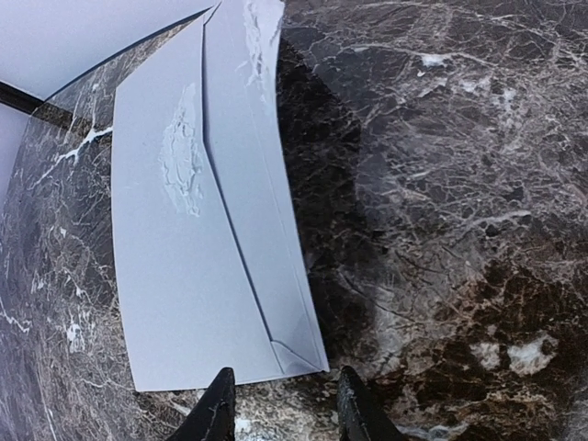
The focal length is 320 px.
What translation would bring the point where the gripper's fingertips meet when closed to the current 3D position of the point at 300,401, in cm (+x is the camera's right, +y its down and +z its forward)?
(0.5, 1.3, 0.8)

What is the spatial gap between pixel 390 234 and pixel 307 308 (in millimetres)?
38

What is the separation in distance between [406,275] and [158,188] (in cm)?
12.8

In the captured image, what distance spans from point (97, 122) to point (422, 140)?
0.813 ft

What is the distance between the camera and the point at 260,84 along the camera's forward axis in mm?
136

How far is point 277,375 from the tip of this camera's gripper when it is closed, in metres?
0.015

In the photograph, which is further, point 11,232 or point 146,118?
point 11,232

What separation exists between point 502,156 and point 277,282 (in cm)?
9.0

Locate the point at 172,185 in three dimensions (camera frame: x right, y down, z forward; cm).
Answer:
(-5.7, -1.8, 15.2)

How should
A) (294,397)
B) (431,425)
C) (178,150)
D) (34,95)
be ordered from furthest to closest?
(34,95) > (178,150) > (294,397) > (431,425)

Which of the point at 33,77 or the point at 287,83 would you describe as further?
the point at 33,77

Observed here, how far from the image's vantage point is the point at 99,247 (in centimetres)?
18.3

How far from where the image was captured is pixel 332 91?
12.1 centimetres

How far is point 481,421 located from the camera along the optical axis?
0.234 feet

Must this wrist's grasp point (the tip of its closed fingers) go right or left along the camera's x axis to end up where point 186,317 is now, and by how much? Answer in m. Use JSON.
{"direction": "left", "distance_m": 0.045}

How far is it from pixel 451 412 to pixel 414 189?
0.244ft

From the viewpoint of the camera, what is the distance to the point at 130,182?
17.3cm

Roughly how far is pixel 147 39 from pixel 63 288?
23.5 centimetres

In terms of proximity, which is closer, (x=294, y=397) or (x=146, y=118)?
(x=294, y=397)

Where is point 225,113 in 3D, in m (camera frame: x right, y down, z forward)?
(-0.029, -0.051, 0.143)

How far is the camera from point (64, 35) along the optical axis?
24.6cm

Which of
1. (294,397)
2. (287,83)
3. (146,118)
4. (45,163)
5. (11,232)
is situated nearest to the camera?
(294,397)

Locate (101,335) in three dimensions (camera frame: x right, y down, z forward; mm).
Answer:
(-116, 72, 167)

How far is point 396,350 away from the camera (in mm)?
91

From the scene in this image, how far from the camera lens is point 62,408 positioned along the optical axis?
187mm

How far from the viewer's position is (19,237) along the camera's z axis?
0.299 m

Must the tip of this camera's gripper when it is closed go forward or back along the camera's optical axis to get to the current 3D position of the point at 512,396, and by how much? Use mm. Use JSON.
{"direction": "back", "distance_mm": 25}
